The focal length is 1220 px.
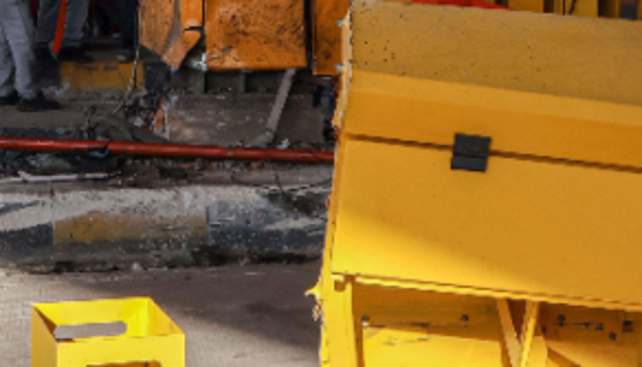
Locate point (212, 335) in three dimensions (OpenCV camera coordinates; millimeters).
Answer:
(-450, 638, 5240)

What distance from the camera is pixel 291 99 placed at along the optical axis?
6976 mm

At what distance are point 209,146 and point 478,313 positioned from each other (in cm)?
353

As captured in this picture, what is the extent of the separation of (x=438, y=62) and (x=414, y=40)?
209mm

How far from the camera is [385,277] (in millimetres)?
2613

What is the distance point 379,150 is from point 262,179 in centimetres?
392

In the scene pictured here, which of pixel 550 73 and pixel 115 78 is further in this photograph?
pixel 115 78

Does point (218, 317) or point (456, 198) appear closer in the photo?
point (456, 198)

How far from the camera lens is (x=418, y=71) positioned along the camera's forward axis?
2664 mm

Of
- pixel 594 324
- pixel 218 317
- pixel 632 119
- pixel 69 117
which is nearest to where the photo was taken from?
pixel 632 119

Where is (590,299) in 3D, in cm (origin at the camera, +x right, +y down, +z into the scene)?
(58, 25, 260)

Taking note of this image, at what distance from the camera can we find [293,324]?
5.39 metres

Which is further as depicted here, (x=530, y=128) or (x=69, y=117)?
(x=69, y=117)

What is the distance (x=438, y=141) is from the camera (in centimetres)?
258

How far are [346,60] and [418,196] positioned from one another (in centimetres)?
41

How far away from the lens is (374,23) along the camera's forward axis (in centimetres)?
313

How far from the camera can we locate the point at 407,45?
2.89m

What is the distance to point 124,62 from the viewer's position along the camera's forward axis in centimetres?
1024

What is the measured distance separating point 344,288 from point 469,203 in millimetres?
360

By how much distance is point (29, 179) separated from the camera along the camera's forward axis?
21.3ft

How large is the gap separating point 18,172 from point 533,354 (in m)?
4.19

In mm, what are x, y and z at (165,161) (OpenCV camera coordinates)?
(-814, -116, 6716)

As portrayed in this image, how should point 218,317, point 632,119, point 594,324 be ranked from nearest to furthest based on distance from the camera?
point 632,119, point 594,324, point 218,317
